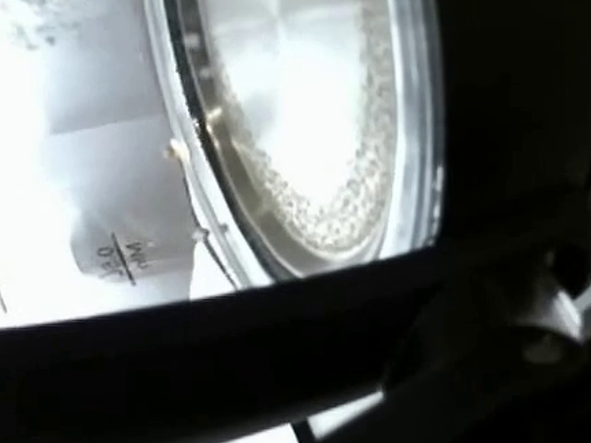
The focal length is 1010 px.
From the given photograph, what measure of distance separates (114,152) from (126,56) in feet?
0.261

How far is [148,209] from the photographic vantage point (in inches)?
34.90

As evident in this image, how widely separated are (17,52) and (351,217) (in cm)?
67.2

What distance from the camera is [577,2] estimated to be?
0.165 meters

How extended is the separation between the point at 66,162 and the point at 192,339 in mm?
734

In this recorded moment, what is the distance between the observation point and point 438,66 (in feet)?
0.500

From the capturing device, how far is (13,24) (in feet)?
2.712

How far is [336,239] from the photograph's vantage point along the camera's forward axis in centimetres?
22.1

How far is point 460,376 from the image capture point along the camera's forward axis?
0.115 m

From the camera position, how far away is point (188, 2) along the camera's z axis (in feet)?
0.897

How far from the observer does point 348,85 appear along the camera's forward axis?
0.198 meters

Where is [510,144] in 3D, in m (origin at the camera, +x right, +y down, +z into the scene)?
(0.036, -0.013, 0.164)

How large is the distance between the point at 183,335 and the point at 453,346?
3.8 centimetres

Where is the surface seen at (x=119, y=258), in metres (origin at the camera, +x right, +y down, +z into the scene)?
(-0.141, 0.030, 0.894)

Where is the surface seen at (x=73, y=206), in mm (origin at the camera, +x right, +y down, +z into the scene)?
(-175, -14, 874)

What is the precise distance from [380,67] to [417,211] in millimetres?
30

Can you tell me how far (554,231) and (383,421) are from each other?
0.075 m

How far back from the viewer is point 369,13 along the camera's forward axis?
0.599ft
